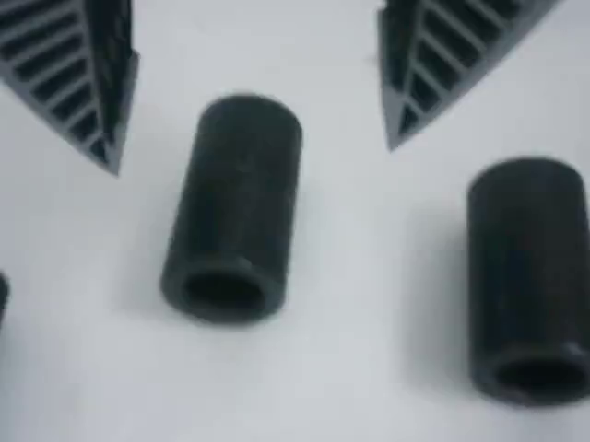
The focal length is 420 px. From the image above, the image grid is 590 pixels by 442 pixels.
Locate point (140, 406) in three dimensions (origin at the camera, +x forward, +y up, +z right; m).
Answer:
(0.262, -0.120, -0.093)

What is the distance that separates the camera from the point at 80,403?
0.270m

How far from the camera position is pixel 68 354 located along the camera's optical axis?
9.83 inches

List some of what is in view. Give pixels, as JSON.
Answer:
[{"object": "sleeve", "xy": [235, 207]}]

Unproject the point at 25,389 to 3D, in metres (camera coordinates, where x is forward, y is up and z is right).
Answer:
(0.267, -0.112, -0.169)

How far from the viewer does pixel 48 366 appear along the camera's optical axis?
0.258m

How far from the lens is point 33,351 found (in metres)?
0.254

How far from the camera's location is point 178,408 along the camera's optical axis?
257mm

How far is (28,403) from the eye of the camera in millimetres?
268

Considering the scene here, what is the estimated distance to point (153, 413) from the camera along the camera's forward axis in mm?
264

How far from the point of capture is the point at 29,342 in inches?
9.86
